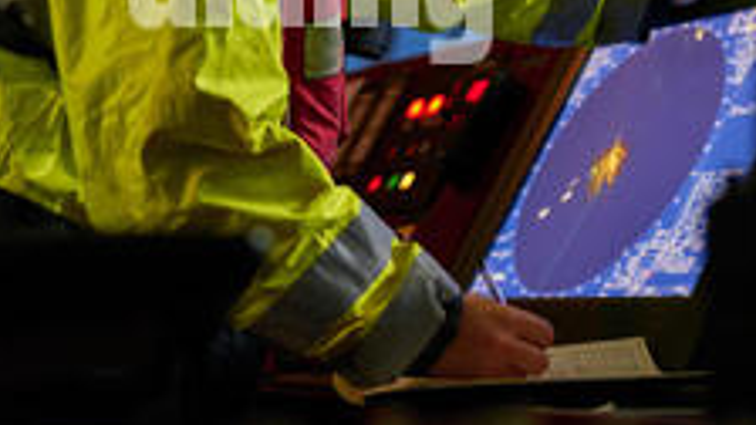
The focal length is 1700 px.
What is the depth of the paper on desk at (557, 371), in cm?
150.5
